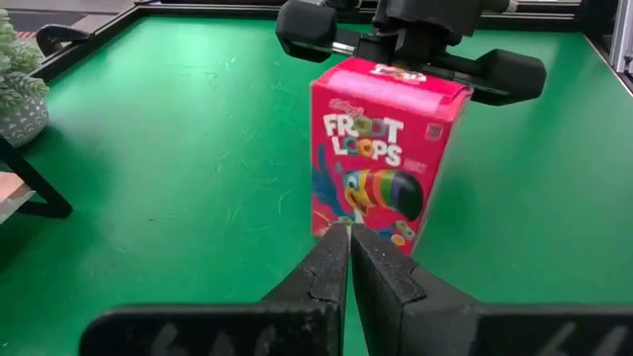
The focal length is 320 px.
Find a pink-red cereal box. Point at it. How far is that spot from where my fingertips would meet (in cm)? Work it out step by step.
Where the fingertips would meet: at (349, 237), depth ≈ 11.0 cm
Pink-red cereal box: at (386, 108), depth ≈ 14.4 cm
Ahead = object depth - fingertip depth = 14.4 - 11.0 = 3.4 cm
Right of the fingertips ≈ 2.0 cm
Down from the fingertips ≈ -5.2 cm
Straight-line distance = √(ahead² + right² + down²) = √(3.4² + 2.0² + (-5.2)²) = 6.5 cm
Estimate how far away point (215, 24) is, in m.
0.541
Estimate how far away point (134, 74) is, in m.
0.433
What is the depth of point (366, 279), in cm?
8.1
